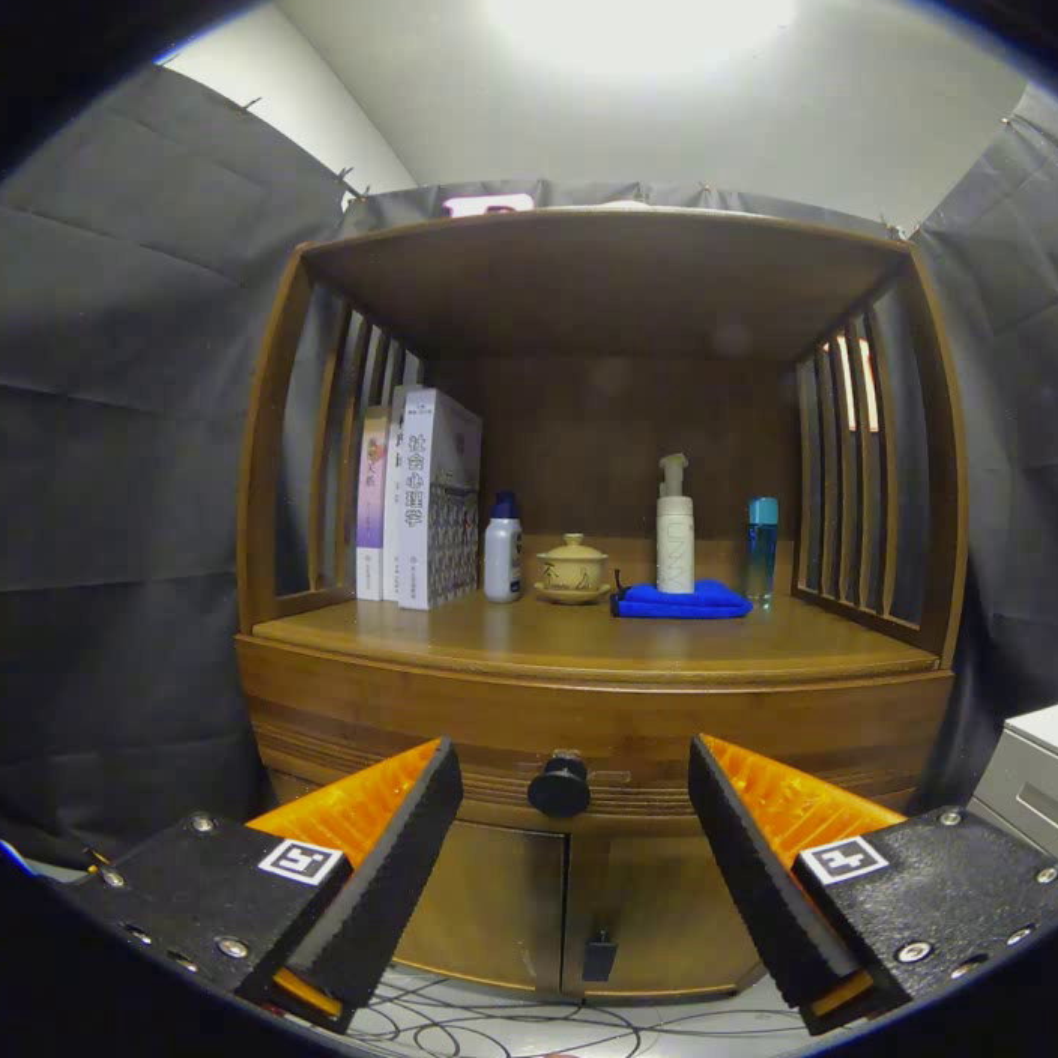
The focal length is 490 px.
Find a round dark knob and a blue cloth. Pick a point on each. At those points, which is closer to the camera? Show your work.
Round dark knob: pixel (556, 789), depth ≈ 25.0 cm
Blue cloth: pixel (643, 601), depth ≈ 48.6 cm
Depths: 25.0 < 48.6
Closer: round dark knob
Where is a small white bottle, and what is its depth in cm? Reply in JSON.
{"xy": [504, 529], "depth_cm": 54.9}
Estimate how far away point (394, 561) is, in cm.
50.3
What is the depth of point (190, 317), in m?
0.668
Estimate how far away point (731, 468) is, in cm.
67.1
